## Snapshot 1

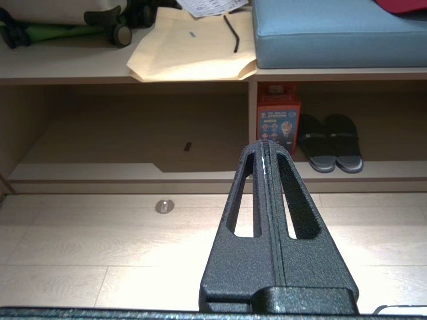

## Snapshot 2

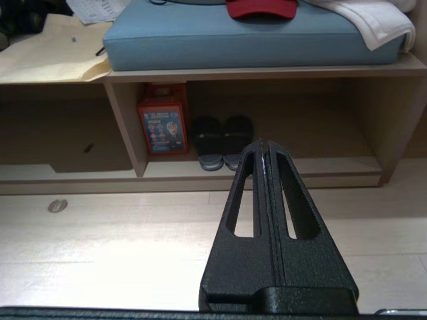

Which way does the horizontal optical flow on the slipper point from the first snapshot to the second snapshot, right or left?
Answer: left
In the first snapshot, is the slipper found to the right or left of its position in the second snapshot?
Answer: right
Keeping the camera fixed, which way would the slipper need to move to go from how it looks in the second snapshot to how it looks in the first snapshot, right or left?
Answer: right
